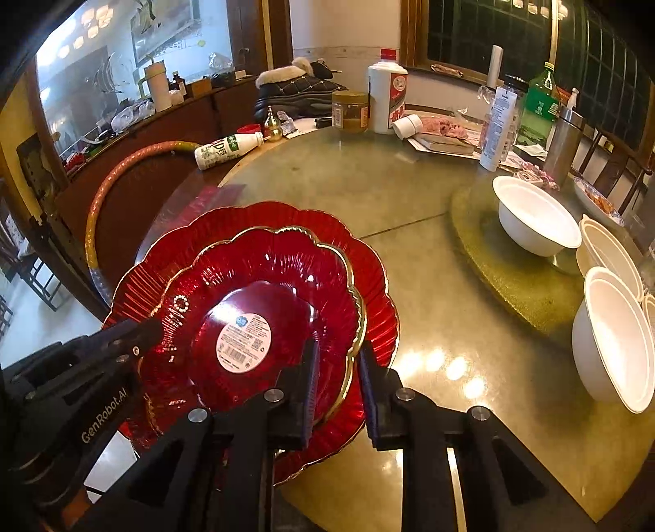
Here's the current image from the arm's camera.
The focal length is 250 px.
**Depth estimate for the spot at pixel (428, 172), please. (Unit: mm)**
370 millimetres

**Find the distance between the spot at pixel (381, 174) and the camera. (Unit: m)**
0.368 metres

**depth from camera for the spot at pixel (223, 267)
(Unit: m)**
0.192 metres

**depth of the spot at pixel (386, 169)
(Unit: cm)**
37.6 centimetres

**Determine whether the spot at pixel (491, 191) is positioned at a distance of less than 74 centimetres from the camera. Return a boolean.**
true

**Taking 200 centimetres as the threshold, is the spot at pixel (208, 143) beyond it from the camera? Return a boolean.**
false

